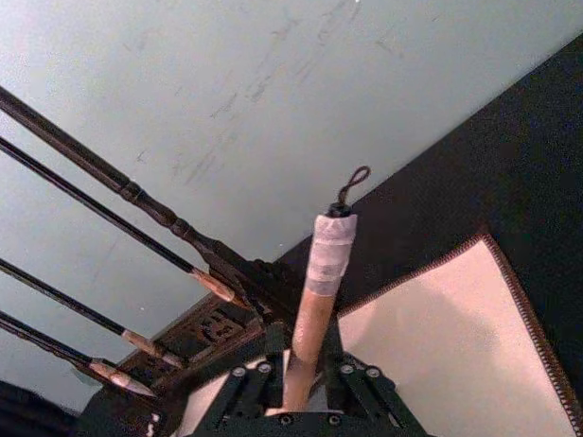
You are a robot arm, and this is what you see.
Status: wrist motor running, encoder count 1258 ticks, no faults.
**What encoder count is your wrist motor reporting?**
The encoder count is 1258 ticks.

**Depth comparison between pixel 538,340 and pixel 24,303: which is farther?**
pixel 24,303

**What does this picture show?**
It shows a gripper holding a tape-wrapped wooden handle near a dark rack of hanging brushes, with a pale mat on a black surface.

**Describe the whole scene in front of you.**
My gripper is holding a wooden handle with pale tape around its upper part and a small dark loop at the end. Behind it are a dark carved wooden rack with several brushes hanging on it and a pale mat with a stitched brown edge on a black surface. A pale, scuffed wall fills the background, and the view is tilted.

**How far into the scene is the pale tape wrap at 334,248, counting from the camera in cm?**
13.9 cm

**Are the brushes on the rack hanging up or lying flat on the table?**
They are hanging from the rack.

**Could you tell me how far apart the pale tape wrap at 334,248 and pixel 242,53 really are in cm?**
27.5 cm

